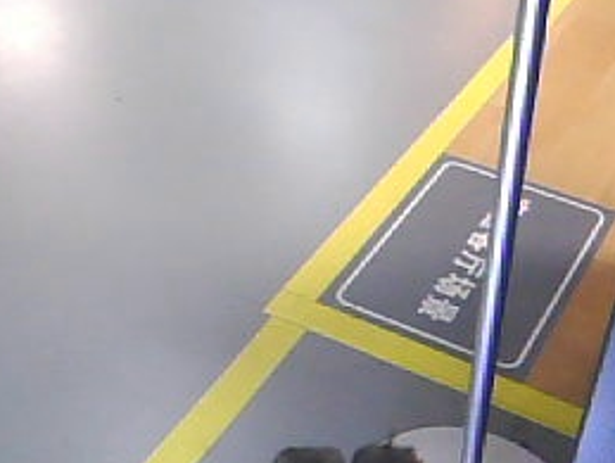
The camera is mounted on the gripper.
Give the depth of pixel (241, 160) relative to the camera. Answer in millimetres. 1929 mm
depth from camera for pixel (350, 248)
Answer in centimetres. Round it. 174 cm
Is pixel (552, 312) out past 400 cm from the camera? No
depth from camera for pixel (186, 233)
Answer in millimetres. 1769 mm
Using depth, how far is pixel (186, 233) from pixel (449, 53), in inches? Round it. 29 in
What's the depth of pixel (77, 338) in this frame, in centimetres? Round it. 158 cm
